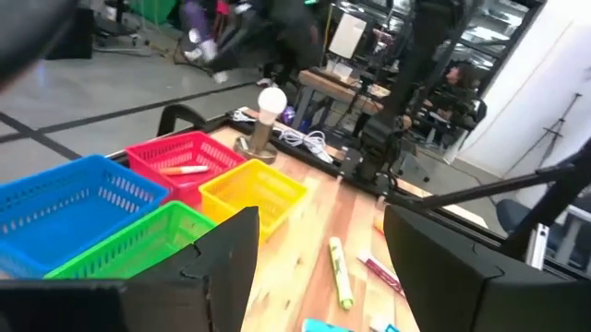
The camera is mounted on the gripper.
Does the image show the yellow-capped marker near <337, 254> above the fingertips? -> No.
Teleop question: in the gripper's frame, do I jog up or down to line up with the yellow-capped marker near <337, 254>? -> You'd move down.
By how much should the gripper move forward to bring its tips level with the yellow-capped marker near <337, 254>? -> I'd say 0.279 meters.
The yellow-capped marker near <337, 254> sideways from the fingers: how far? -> It's 0.049 meters to the right.
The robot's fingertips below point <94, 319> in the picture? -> No.
